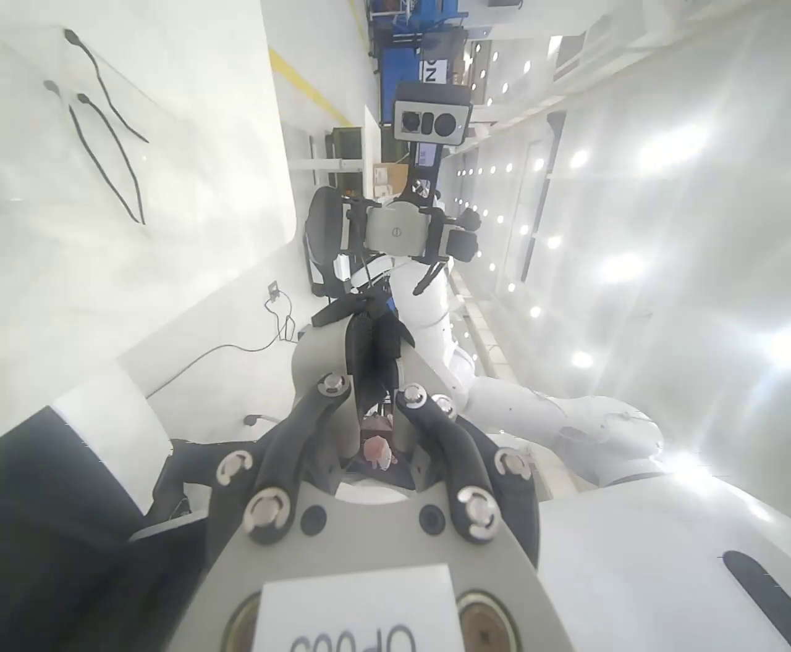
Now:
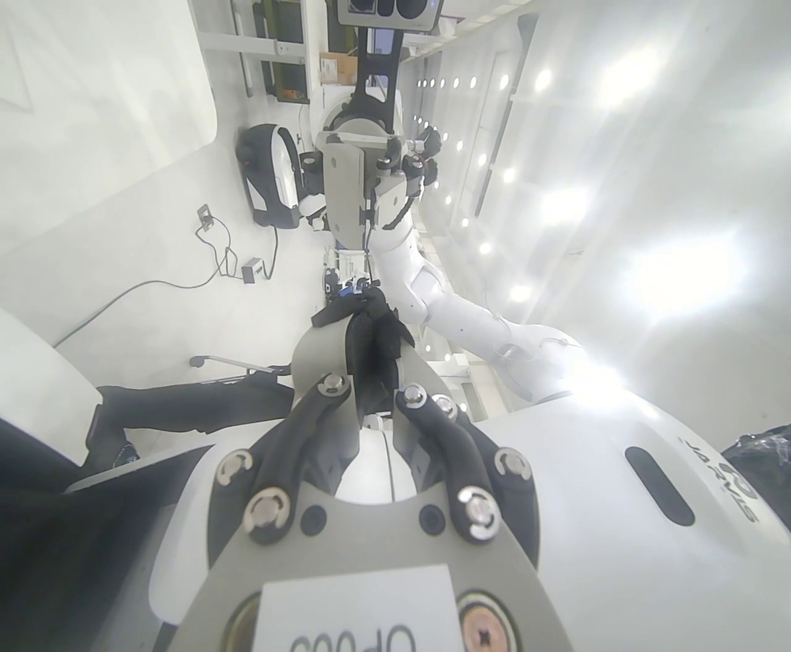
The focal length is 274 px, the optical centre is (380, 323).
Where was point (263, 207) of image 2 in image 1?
[321, 281]
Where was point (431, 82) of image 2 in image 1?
[469, 171]
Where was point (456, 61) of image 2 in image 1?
[492, 153]
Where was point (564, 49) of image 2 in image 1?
[595, 134]
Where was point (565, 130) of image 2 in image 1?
[609, 199]
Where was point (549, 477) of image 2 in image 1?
[625, 580]
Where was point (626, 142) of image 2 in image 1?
[681, 205]
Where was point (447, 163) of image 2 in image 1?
[489, 235]
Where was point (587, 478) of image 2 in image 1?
[676, 588]
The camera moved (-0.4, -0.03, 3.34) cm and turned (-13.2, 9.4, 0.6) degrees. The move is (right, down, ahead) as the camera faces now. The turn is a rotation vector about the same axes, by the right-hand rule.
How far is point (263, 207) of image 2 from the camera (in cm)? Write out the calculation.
In image 1: (321, 281)
Lens distortion: small
Corrected for the turn = (321, 281) rotated by (13.2, -9.4, -0.6) degrees = (265, 209)
Disparity in x = 265 − 263 = 2 px, too small to triangulate
Depth ≈ 220.5 cm
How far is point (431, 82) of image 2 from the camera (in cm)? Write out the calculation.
In image 1: (469, 171)
Lens distortion: small
Corrected for the turn = (469, 171) rotated by (13.2, -9.4, -0.6) degrees = (430, 83)
Disparity in x = 430 − 431 = -1 px, too small to triangulate
Depth ≈ 573.5 cm
